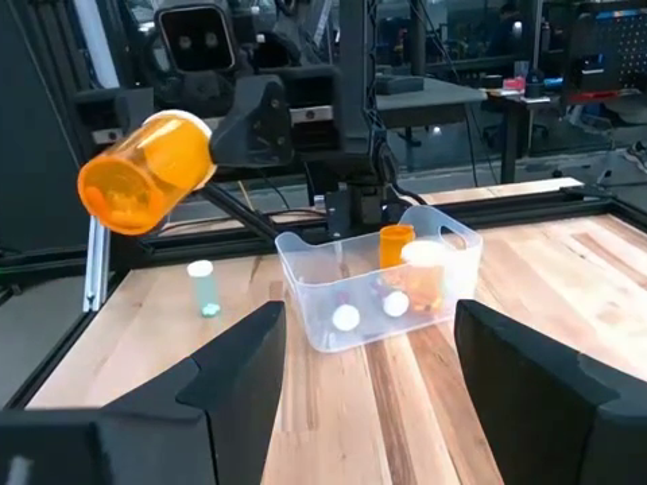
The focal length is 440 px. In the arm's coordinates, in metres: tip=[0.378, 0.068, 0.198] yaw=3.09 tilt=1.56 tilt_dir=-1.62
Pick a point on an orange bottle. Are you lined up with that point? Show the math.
Orange bottle: at (396, 243)
Going straight down, the gripper lands: below the picture
Error right in the picture ~ 0.046 m
Error up in the picture ~ 0.358 m
Picture right, in the arm's axes = (cos(yaw), sin(yaw)) = (cos(3.09), sin(3.09)) = (-0.999, 0.052)
Picture up, in the arm's axes = (-sin(yaw), cos(yaw)) = (-0.052, -0.999)
Move = error right * picture right + error up * picture up = 0.046 * (-0.999, 0.052) + 0.358 * (-0.052, -0.999) = (-0.065, -0.355) m
Target = tip + move = (0.378, 0.068) + (-0.065, -0.355) = (0.313, -0.287) m
Length of the move = sqrt((-0.065)**2 + (-0.355)**2) = 0.361 m
Lined up (within 0.02 m)? 0.361 >= 0.02, so no
